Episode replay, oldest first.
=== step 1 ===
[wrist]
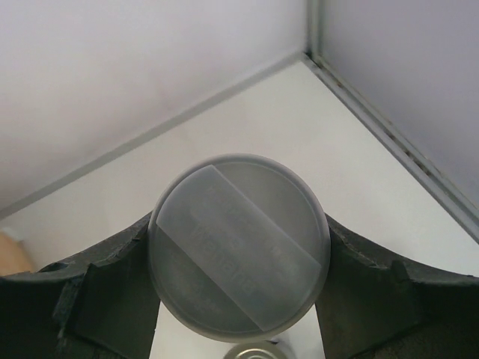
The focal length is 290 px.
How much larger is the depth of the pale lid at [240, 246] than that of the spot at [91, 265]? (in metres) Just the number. 0.027
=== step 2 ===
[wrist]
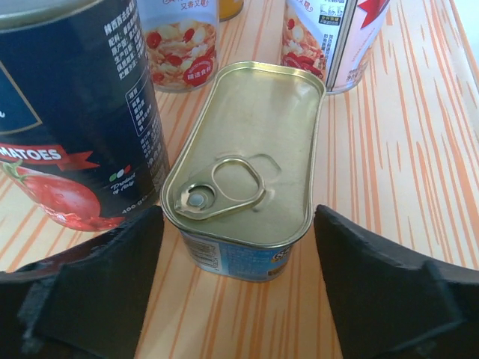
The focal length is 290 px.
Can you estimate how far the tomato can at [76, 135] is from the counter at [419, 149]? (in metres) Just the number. 0.184
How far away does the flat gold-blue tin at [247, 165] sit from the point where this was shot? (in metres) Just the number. 0.117
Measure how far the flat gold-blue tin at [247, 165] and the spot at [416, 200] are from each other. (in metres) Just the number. 0.105
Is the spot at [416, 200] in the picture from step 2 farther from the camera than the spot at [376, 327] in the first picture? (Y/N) Y
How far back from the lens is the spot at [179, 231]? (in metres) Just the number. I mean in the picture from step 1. 0.101
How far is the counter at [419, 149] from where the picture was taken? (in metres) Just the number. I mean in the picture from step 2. 0.179
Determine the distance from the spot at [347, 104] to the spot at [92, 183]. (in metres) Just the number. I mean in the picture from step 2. 0.170
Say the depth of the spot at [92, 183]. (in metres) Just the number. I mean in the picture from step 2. 0.118
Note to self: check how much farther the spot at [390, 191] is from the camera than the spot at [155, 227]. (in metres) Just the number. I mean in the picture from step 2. 0.029
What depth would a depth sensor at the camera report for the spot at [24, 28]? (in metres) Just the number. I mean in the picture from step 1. 0.362
